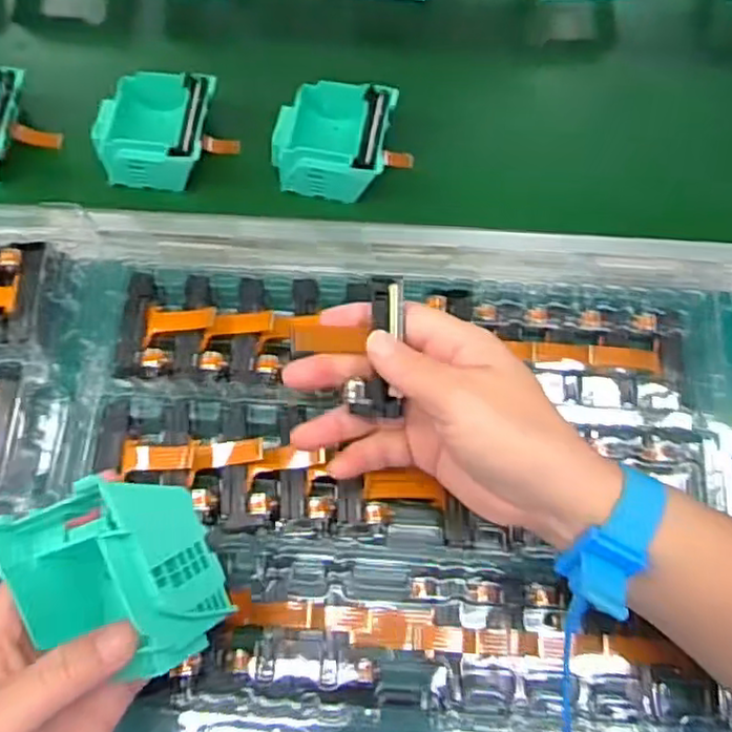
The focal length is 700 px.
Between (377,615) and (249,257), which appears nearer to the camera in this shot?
(377,615)

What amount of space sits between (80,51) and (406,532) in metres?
0.461

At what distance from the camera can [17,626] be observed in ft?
0.922

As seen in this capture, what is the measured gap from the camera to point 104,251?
43.5cm

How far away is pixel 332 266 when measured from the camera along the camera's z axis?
43.1cm

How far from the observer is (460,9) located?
608mm

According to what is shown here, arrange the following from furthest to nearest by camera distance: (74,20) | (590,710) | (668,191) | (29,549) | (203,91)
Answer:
1. (668,191)
2. (74,20)
3. (203,91)
4. (590,710)
5. (29,549)

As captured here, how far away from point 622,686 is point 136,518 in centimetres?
27.0

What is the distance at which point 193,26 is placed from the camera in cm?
57.4

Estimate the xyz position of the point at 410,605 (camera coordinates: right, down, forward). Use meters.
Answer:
(0.024, 0.130, 0.379)

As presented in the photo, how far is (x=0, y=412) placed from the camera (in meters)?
0.403

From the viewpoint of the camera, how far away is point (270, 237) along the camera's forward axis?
0.468 metres

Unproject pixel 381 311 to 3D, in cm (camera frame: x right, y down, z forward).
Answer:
(0.8, -2.6, 33.3)

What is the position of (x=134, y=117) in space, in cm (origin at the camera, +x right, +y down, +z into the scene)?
(-16.1, -17.4, 48.9)

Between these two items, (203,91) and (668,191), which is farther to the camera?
(668,191)

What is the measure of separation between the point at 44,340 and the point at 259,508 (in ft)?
0.548

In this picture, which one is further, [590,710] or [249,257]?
[249,257]

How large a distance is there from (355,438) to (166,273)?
0.565ft

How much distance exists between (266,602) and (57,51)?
46.4 centimetres

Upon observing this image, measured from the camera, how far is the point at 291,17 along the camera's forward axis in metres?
0.584

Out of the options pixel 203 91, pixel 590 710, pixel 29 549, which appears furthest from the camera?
pixel 203 91

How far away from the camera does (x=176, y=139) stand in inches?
19.23

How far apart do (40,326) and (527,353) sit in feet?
0.968
